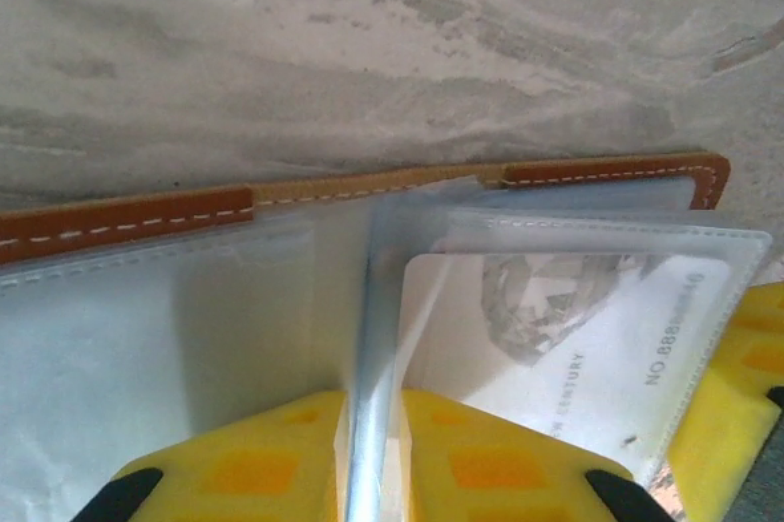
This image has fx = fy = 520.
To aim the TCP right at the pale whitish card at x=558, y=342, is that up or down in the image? up
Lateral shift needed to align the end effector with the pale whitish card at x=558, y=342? right: 3.2 centimetres
